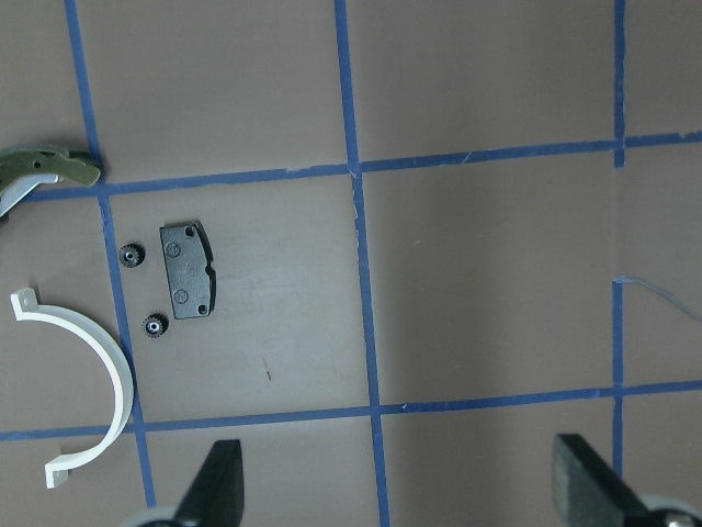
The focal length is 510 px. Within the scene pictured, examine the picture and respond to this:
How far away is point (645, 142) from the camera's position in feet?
1.516

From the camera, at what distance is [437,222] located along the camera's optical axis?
0.477 metres

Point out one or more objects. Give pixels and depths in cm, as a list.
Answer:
- gears [131,256]: 48.2 cm

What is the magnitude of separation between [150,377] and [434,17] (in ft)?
1.422

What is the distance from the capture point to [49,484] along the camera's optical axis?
1.671 ft

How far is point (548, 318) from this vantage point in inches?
19.36

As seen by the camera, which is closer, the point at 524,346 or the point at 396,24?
the point at 396,24

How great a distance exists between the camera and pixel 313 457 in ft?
1.708

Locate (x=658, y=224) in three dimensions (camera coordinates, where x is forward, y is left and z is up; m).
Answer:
(0.475, -0.285, 0.038)

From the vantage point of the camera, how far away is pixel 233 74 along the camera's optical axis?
45.7cm

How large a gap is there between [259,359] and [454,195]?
247mm

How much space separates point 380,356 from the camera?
0.501 m

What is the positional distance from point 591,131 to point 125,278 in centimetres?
45.7

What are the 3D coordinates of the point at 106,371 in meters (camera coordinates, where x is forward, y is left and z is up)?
(0.508, 0.247, -0.106)

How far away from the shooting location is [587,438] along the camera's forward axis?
1.680ft

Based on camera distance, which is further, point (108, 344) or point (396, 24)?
point (108, 344)

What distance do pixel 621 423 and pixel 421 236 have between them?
10.90 inches

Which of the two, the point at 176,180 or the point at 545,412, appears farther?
the point at 545,412
